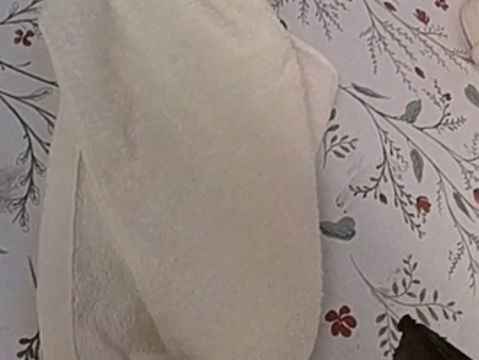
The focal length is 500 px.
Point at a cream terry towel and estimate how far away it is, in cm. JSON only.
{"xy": [182, 270], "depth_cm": 21.4}
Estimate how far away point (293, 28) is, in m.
0.311
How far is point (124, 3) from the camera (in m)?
0.284
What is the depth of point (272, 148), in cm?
25.9
